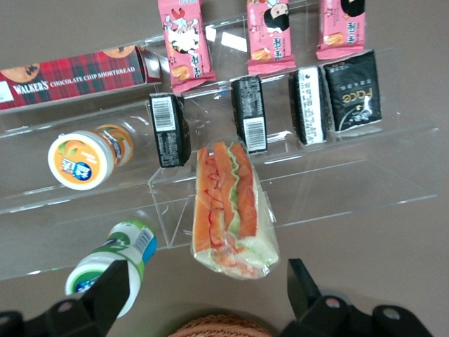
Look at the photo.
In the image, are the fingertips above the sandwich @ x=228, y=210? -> No.
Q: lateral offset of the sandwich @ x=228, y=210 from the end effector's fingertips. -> Right: 1.0 cm.
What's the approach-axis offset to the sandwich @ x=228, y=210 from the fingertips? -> 4.3 cm.
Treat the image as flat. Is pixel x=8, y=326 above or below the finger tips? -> Below.
